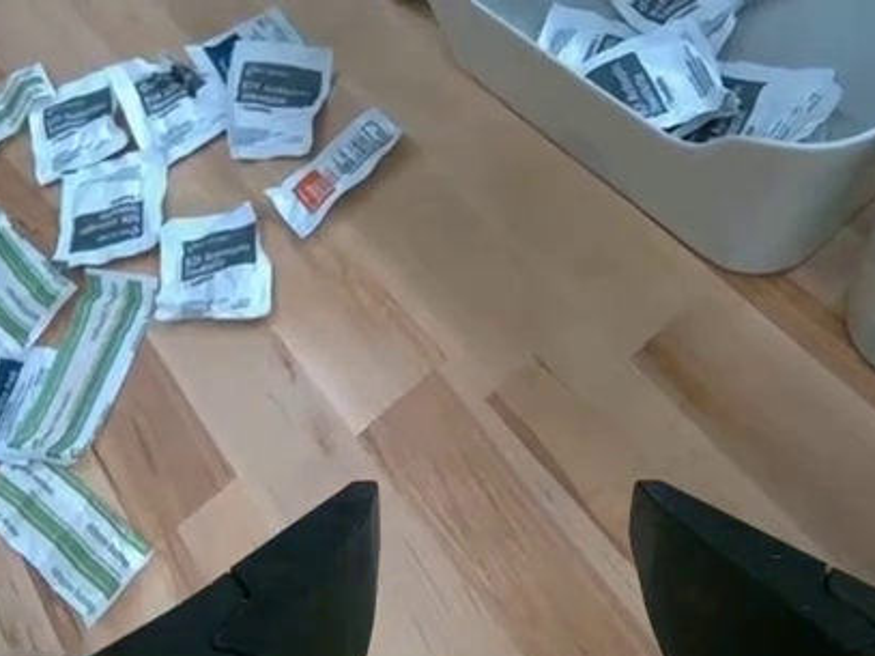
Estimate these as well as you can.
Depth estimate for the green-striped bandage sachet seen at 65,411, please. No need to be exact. 11 inches
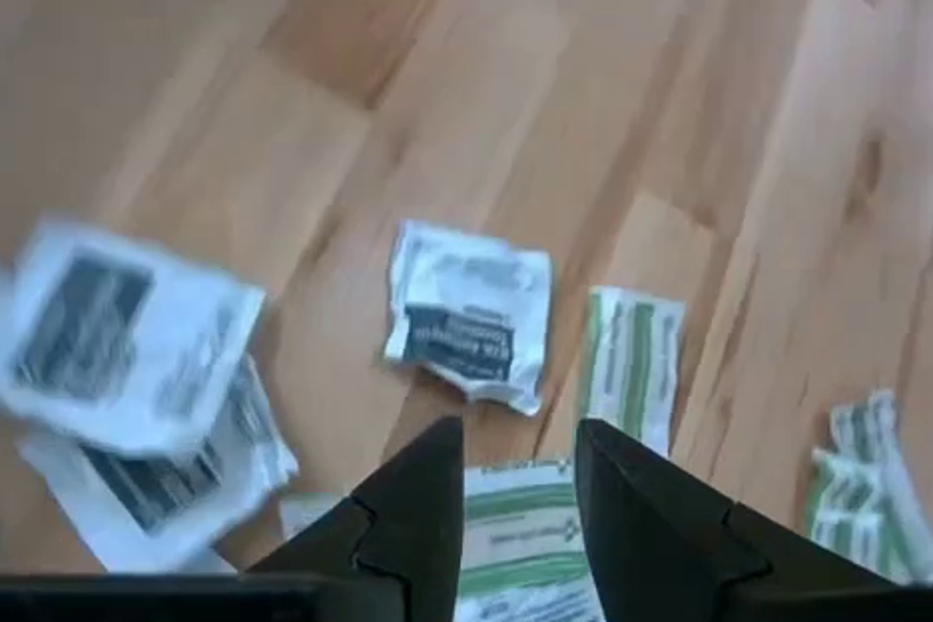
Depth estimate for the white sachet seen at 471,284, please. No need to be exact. 8 inches
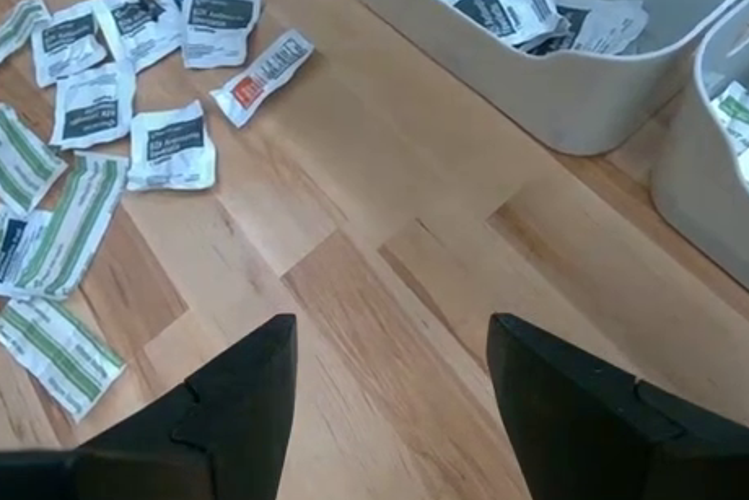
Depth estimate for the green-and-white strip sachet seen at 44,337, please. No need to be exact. 11 inches
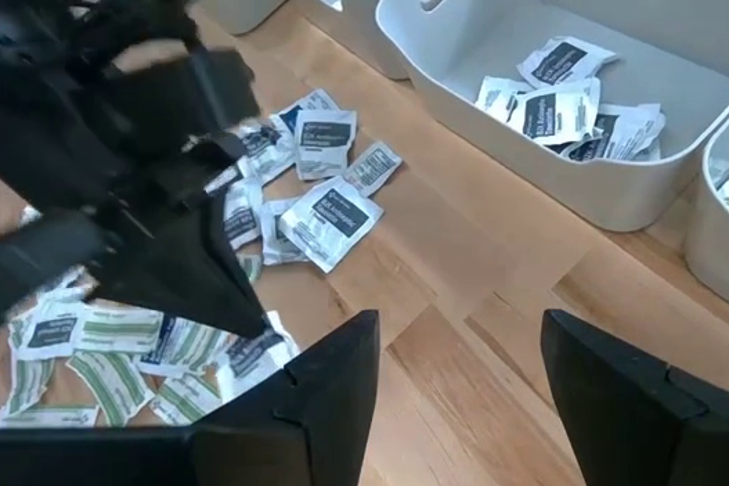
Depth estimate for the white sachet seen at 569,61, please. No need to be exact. 12 inches
